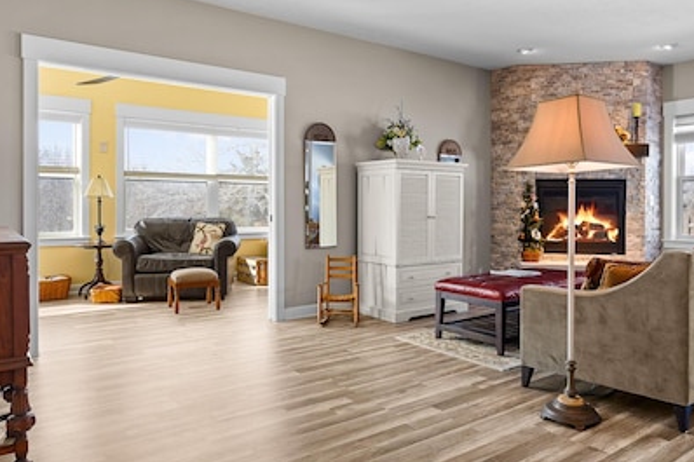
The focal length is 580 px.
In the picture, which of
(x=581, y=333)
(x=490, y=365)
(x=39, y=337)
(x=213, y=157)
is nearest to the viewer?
(x=581, y=333)

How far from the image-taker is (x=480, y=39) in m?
5.74

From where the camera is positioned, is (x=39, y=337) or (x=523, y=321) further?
(x=39, y=337)

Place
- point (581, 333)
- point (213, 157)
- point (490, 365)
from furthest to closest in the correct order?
1. point (213, 157)
2. point (490, 365)
3. point (581, 333)

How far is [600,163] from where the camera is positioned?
2.73 m

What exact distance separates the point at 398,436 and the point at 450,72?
4.97m

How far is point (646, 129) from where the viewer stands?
20.7 feet

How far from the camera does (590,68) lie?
256 inches

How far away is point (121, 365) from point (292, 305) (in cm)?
185

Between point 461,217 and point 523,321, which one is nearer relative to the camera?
point 523,321

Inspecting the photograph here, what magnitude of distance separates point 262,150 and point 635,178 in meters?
5.16

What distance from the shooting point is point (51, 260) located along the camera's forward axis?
276 inches

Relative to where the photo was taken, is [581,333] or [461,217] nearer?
[581,333]

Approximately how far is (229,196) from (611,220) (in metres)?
5.18

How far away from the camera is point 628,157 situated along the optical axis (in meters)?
2.79

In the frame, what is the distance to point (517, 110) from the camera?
681cm

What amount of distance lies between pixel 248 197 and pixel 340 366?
5.26m

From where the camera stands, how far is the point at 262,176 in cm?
875

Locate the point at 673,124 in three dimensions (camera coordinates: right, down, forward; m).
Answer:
(3.78, -1.23, 6.52)

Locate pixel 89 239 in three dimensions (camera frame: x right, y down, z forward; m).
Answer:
(-3.15, 0.10, 7.28)

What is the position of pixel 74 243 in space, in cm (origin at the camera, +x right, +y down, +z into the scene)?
(-328, 14, 715)

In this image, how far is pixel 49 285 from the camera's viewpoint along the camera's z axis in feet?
21.4

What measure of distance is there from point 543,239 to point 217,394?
4693mm
